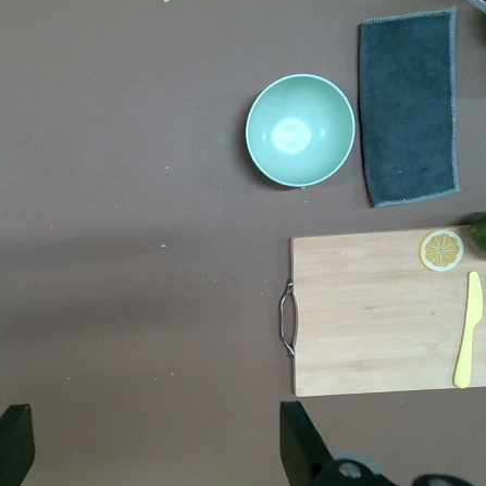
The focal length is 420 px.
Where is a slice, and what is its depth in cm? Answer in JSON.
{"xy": [441, 249], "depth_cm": 57.5}
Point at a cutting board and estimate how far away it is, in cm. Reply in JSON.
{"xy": [379, 319], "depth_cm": 59.8}
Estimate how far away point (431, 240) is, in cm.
57.4
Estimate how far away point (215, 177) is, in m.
0.575
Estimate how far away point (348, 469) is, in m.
0.103
